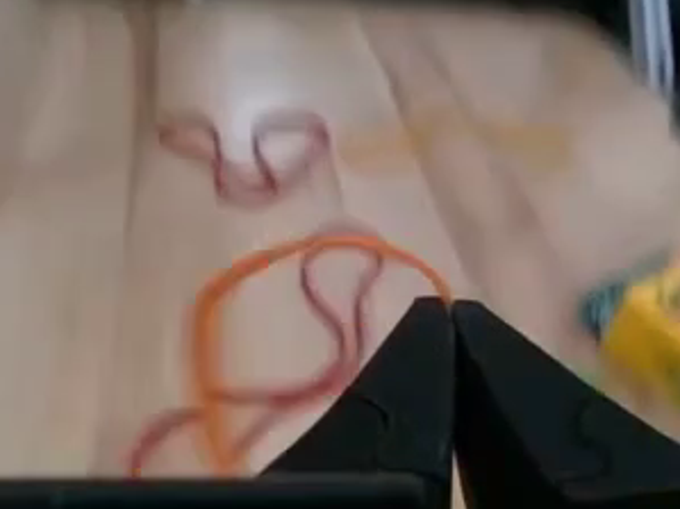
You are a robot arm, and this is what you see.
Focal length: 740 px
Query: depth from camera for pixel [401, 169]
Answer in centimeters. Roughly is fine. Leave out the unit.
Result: 36
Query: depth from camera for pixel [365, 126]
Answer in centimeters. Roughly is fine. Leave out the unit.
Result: 39
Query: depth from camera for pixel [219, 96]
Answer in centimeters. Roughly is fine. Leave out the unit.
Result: 39
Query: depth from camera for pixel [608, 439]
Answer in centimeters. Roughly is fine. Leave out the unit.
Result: 6
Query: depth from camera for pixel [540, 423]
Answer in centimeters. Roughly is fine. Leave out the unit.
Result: 7
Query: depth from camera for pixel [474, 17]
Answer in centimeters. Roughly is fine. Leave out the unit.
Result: 54
